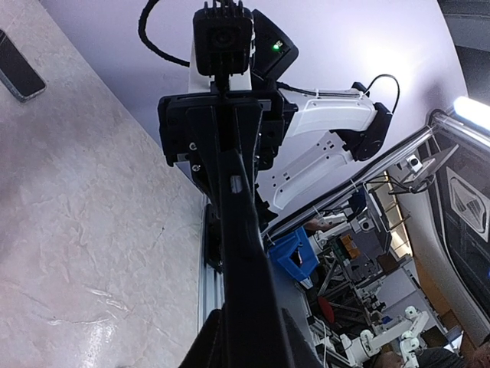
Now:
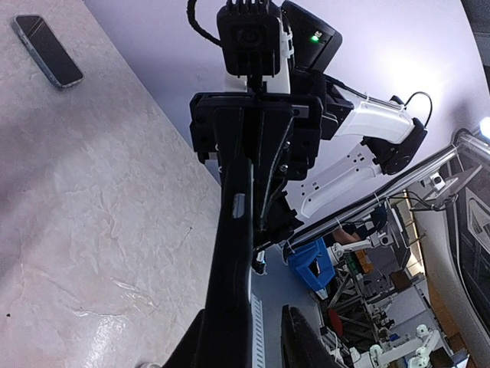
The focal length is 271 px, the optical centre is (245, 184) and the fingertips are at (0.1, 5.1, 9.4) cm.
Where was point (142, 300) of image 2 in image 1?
[115, 305]
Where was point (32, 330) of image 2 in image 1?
[8, 343]
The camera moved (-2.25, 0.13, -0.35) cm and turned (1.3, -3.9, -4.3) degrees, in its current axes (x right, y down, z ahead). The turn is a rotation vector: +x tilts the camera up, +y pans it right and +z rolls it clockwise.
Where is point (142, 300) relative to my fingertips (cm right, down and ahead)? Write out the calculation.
Same point in image 1: (115, 305)
Lens distortion: too large to triangulate
Depth ≈ 27.0 cm
Right of the camera ≈ -11.7 cm
Down from the camera ≈ 13.1 cm
From the fingertips = (right, down, depth) - fingertips = (-11.7, 13.1, 27.0) - (0.1, 5.1, 9.4) = (-11.8, 8.0, 17.6) cm
If I closed now, would that point be between the fingertips? no
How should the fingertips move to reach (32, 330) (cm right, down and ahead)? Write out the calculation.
Same point in image 1: (8, 343)
Lens distortion: too large to triangulate
Depth ≈ 14.1 cm
Right of the camera ≈ -16.5 cm
Down from the camera ≈ 11.3 cm
From the fingertips = (right, down, depth) - fingertips = (-16.5, 11.3, 14.1) - (0.1, 5.1, 9.4) = (-16.6, 6.2, 4.7) cm
If I closed now, would that point be between the fingertips? no
